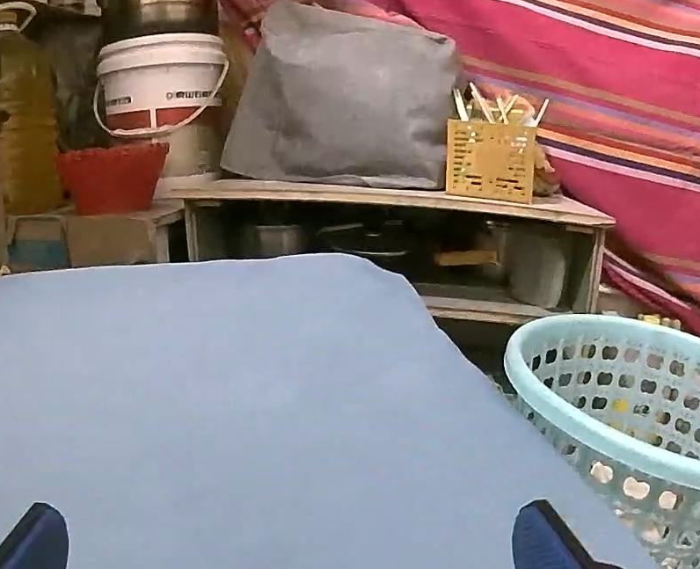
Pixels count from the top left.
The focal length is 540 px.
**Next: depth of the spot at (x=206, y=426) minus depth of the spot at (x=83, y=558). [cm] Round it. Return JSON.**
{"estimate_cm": 11}

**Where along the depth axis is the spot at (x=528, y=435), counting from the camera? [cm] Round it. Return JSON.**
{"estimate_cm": 29}

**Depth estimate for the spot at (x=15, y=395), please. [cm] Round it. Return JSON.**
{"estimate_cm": 32}

